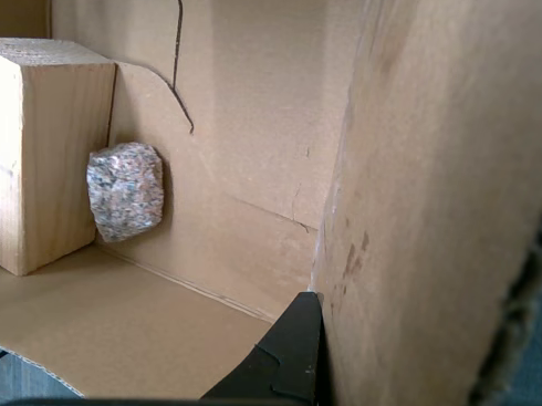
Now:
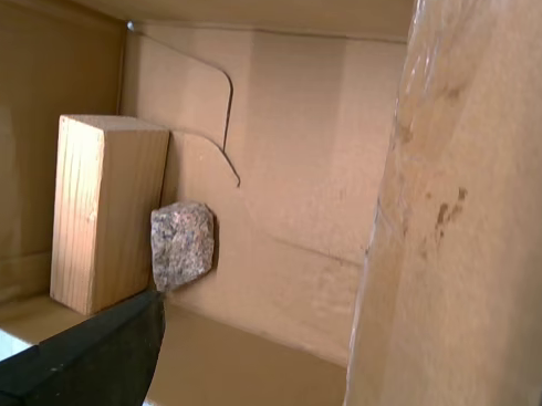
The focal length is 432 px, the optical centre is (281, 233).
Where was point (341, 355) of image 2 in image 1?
hidden
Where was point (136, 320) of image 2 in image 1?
on the gripper
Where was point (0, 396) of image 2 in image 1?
on the gripper
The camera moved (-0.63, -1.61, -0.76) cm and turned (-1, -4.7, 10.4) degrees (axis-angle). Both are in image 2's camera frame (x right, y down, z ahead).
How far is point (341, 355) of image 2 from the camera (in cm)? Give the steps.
In image 1: hidden, so can't triangulate
Depth by eye ≈ 27.3 cm
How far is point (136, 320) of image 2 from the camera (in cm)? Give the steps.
In image 1: it moves with the camera, so can't triangulate
Depth by eye ≈ 8.8 cm
